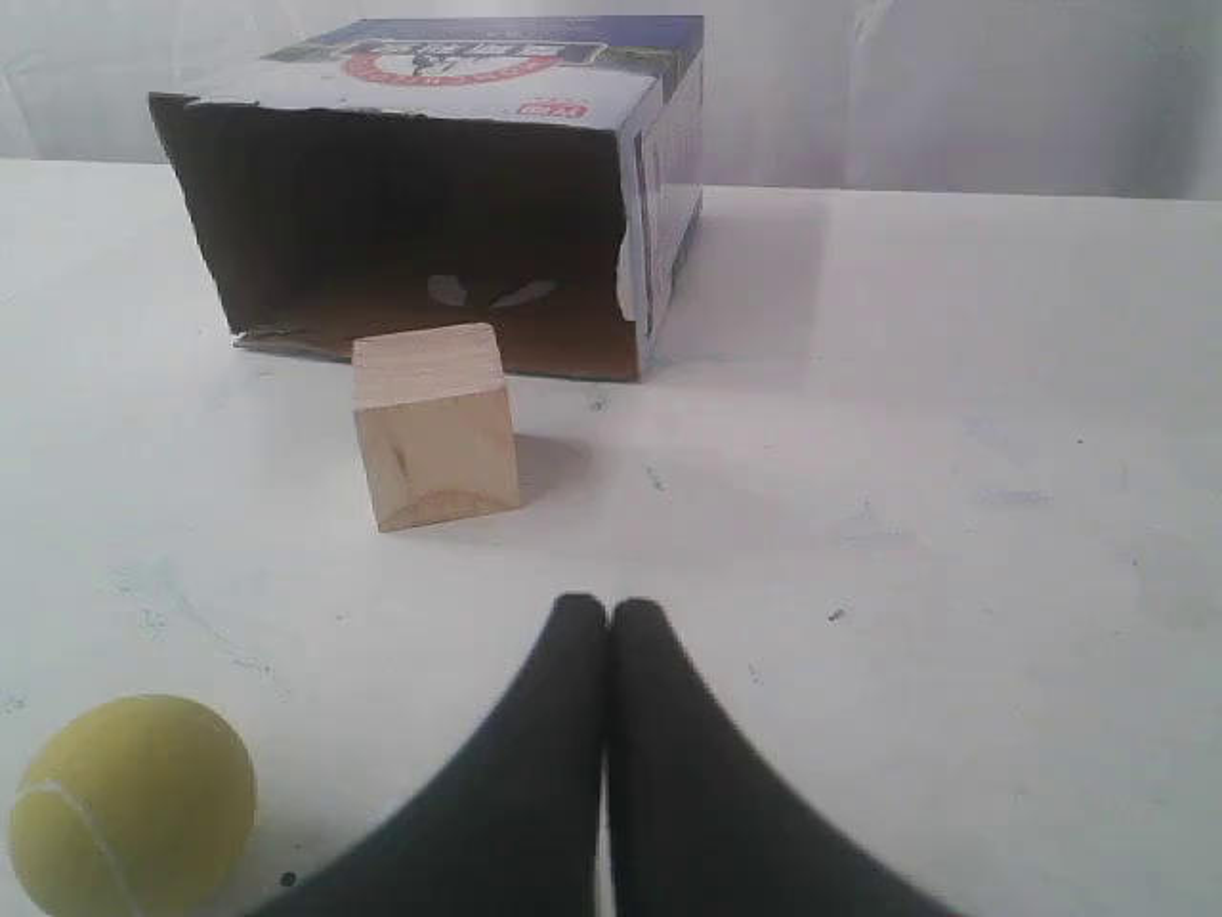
Give me the range from the camera to the wooden cube at column 434, row 428. No need to be exact. Spell it out.
thirty-seven centimetres
Pick the nearer of the box at column 392, row 172 and the yellow tennis ball at column 134, row 810.
the yellow tennis ball
I'd like to know the width of the wooden cube at column 434, row 428. No need to be exact. Spell it out.
six centimetres
